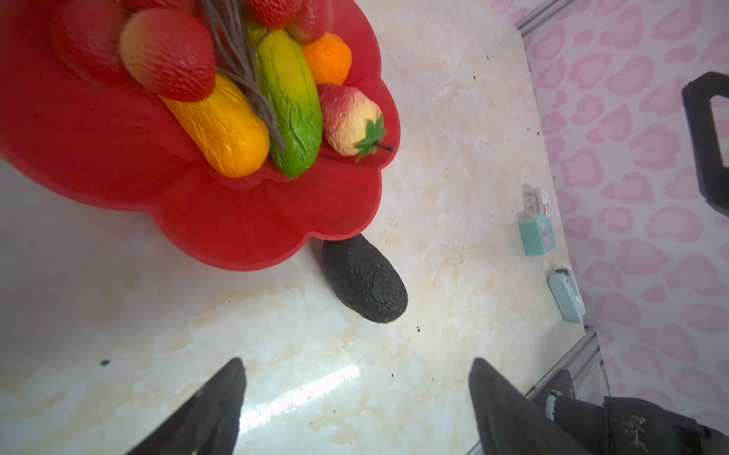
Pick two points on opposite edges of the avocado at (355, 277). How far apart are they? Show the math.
True span: about 5.0 cm
Edge pixels: (334, 293), (384, 256)
Apparent span = sqrt((384 - 334)^2 + (293 - 256)^2) = 62 px
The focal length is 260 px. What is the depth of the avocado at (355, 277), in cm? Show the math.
Depth = focal length * true span / apparent span = 260 * 5.0 / 62 = 21.0 cm
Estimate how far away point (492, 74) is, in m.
0.509
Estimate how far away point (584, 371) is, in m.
0.525
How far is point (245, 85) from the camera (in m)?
0.163
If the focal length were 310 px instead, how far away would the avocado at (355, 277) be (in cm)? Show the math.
Depth = focal length * true span / apparent span = 310 * 5.0 / 62 = 25.0 cm
